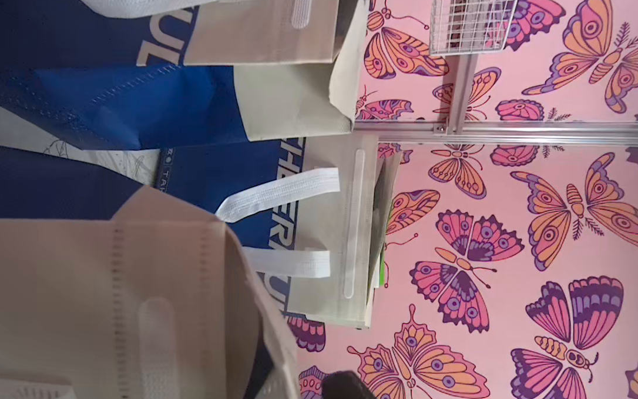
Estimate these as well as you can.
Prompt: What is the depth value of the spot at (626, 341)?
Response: 71 cm

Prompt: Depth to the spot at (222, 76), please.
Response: 27 cm

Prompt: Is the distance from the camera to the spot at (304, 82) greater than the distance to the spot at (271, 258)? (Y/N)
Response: N

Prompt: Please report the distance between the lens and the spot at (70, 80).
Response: 25 cm

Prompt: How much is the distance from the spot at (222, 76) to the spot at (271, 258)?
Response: 21 cm

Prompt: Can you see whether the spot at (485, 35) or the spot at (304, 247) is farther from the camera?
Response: The spot at (485, 35)

